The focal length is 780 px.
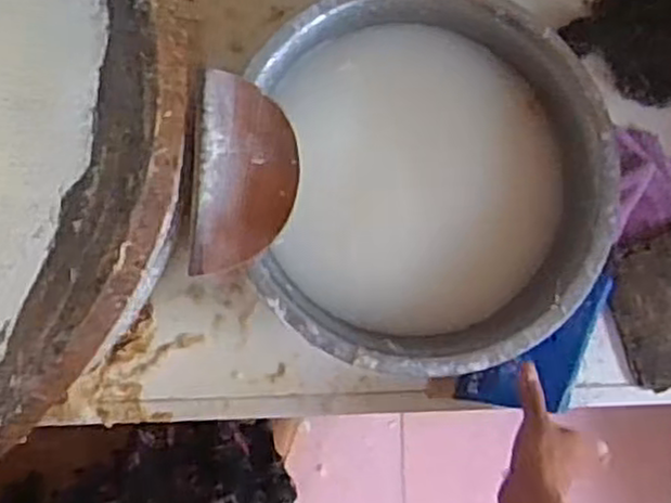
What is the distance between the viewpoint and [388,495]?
131.1 centimetres

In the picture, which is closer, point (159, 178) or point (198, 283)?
point (159, 178)

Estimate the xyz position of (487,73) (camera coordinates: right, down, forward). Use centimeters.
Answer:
(13.6, -16.1, 68.9)

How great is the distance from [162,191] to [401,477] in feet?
3.080

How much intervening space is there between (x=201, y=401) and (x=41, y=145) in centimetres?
35.9

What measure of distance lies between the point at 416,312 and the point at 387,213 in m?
0.090

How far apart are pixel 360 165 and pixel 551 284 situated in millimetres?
195

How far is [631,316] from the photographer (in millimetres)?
773

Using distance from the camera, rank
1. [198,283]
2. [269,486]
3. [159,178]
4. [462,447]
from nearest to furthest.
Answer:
1. [159,178]
2. [198,283]
3. [269,486]
4. [462,447]

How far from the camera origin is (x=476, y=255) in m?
0.687

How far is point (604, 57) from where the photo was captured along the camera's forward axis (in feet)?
2.558

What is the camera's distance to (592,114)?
679 mm

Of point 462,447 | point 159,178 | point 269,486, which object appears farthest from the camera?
point 462,447

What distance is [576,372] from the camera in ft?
2.474

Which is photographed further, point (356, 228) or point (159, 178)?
point (356, 228)

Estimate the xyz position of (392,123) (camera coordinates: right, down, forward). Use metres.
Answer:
(0.052, -0.118, 0.700)

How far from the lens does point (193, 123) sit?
2.122 ft

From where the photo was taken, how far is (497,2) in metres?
0.673

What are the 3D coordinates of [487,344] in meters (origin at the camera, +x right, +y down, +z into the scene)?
(0.127, 0.075, 0.675)

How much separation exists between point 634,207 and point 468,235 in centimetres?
19.3

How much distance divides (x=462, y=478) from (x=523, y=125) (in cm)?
73.1

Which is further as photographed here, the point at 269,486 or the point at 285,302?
the point at 269,486

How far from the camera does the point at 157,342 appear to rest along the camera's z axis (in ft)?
2.443
